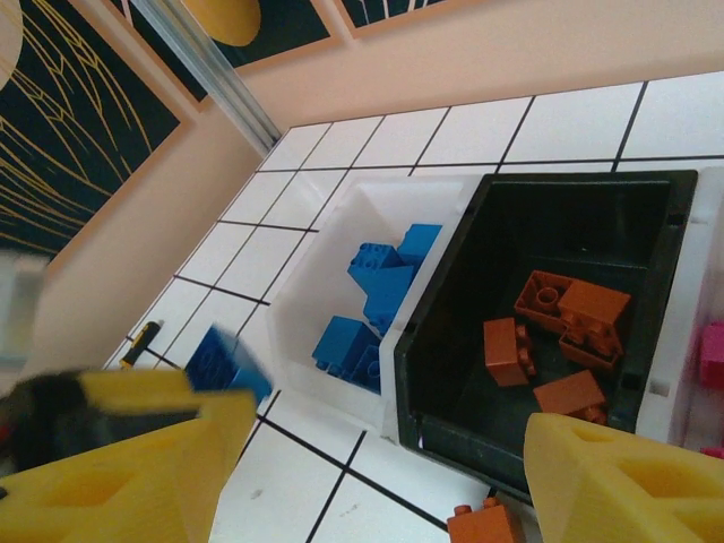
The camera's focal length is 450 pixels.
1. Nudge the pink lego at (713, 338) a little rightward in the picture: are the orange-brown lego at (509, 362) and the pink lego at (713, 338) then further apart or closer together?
further apart
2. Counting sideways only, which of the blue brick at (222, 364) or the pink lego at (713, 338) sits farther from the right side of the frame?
the blue brick
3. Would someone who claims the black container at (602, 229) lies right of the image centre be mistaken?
no
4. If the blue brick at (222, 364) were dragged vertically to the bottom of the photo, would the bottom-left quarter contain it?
yes
